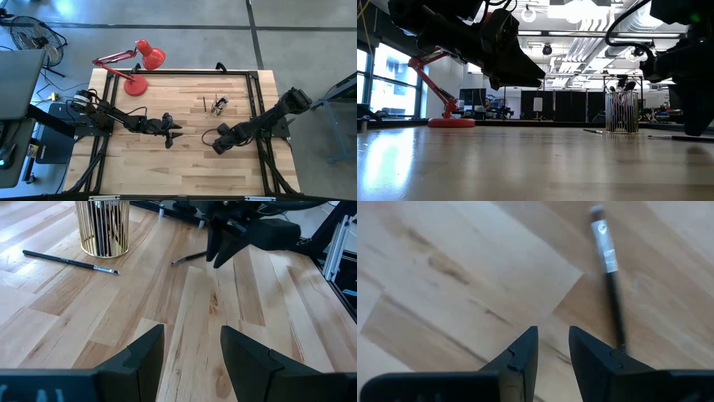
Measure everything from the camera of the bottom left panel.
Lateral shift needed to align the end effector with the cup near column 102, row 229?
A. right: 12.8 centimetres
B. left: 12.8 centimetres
B

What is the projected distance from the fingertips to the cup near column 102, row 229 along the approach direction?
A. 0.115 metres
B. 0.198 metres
B

